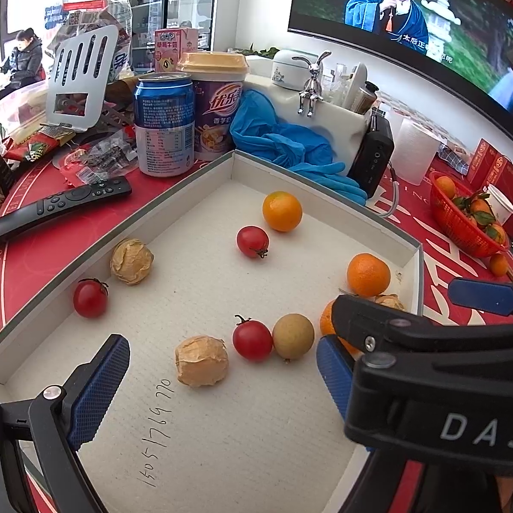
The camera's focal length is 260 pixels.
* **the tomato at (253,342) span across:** 0.024 m
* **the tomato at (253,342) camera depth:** 0.141 m
